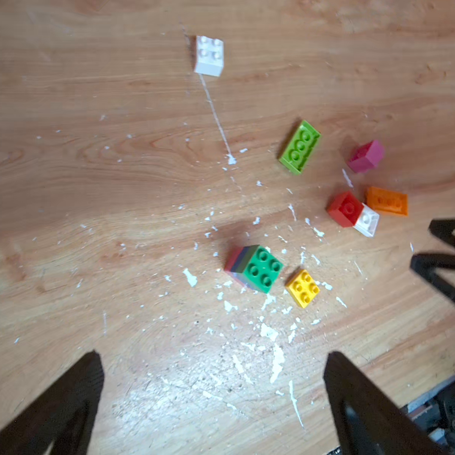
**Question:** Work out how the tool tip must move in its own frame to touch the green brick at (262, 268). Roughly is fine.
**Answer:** You'd move 5 centimetres to the right, 6 centimetres down and 13 centimetres forward.

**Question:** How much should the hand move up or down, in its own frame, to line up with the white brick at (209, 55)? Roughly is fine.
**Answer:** You'd move 11 centimetres up.

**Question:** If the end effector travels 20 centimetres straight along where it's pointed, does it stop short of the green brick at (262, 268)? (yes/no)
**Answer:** No

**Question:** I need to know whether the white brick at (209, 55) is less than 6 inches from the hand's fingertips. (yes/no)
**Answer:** No

